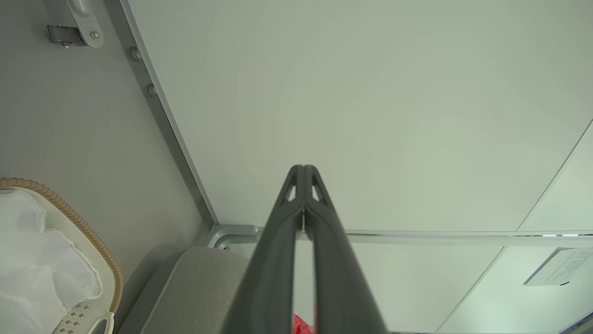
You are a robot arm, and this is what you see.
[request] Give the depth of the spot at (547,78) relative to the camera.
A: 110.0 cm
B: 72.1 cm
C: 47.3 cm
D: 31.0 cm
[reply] C
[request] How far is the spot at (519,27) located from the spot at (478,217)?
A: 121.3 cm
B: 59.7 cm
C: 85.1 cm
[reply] B
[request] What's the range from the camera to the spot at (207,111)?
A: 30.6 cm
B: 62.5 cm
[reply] B
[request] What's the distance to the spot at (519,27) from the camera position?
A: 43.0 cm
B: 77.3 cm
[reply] A
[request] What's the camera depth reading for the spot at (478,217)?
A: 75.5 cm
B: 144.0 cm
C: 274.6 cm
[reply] A
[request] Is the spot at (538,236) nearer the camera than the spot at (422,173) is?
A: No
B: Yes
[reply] A
